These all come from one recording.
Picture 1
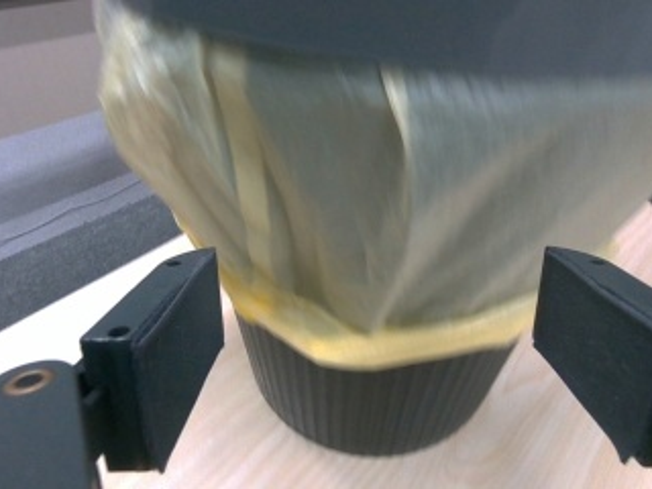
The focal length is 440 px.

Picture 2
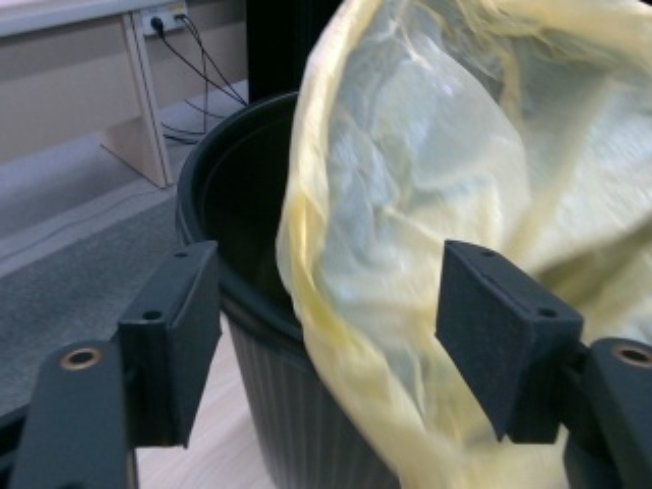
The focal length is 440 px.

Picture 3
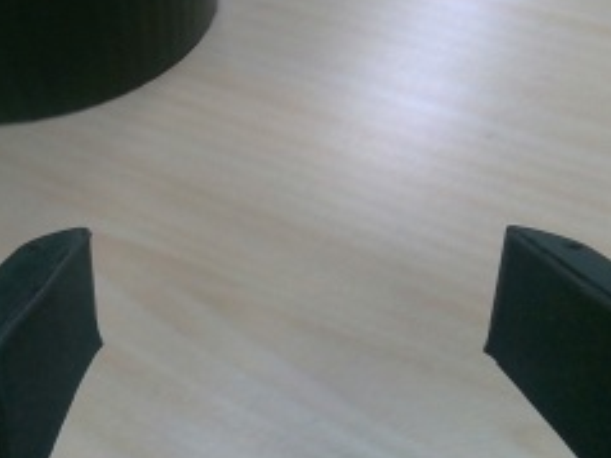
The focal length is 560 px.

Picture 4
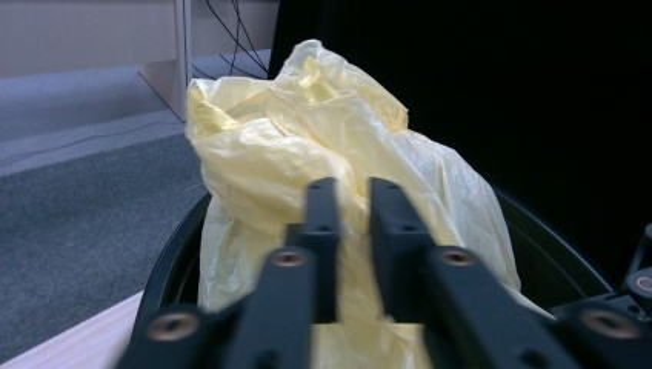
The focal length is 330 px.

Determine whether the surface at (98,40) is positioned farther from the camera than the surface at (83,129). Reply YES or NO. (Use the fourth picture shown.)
NO

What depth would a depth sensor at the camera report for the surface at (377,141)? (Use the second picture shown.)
203 mm

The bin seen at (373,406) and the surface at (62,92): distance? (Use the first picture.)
1518 mm

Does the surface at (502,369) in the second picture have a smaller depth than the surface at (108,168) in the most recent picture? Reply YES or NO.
YES

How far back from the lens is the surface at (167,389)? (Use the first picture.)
75 mm

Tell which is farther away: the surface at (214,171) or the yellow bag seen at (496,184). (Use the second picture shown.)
the surface at (214,171)

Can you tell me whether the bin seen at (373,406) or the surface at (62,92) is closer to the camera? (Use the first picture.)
the bin seen at (373,406)

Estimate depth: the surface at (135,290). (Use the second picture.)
1359 mm

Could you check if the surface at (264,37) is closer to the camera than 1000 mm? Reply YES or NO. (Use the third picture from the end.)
NO

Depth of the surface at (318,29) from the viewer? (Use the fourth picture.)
1273 mm

